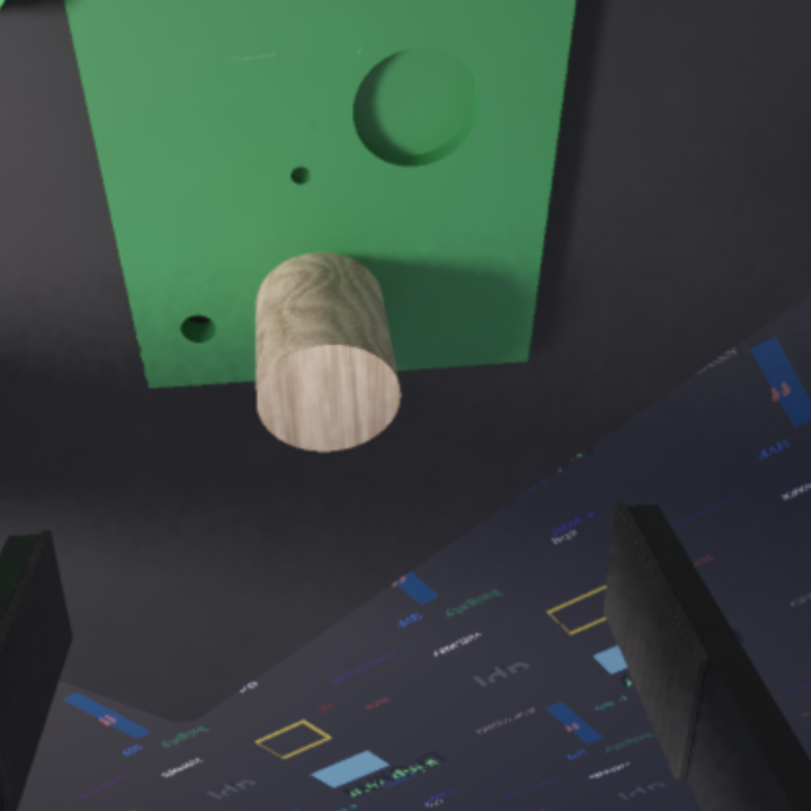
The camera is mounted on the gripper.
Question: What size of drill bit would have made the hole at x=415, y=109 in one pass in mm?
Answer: 36

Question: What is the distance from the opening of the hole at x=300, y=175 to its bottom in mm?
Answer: 5

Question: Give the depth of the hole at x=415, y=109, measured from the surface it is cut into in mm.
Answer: 7

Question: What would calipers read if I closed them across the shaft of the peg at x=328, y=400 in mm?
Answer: 41

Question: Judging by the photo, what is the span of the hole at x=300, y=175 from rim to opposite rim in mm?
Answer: 6

